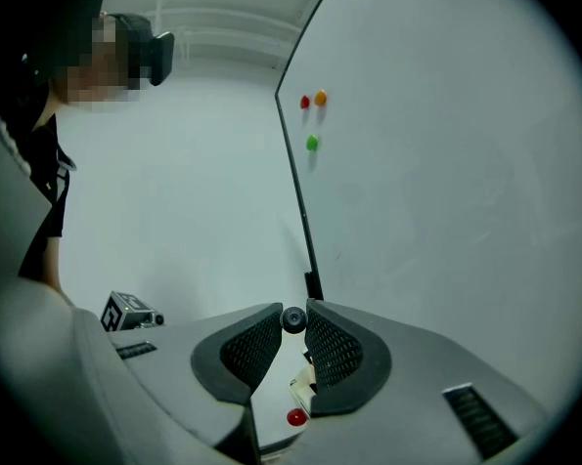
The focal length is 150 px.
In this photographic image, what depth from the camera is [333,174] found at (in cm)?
20.7

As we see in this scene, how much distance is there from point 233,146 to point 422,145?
3.079ft

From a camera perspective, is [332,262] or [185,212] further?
[185,212]

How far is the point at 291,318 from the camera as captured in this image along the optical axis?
0.100 meters

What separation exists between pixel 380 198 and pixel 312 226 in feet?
0.486

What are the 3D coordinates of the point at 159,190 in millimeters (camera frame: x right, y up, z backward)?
(-632, 192, -561)

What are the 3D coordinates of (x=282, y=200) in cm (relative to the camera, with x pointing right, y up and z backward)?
(-5.0, 17.8, -81.0)

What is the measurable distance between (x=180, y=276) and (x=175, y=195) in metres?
0.374

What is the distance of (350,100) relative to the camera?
146 mm

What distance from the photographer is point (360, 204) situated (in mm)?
168

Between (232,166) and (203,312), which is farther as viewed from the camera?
(232,166)

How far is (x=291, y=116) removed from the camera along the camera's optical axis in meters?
0.308

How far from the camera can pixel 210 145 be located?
2.360ft

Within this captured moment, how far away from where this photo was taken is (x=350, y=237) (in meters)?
0.190

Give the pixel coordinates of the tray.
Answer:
(302, 381)

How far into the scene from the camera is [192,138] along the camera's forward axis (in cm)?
68.1

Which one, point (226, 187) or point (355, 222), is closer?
point (355, 222)

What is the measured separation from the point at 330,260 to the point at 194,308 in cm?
60.6
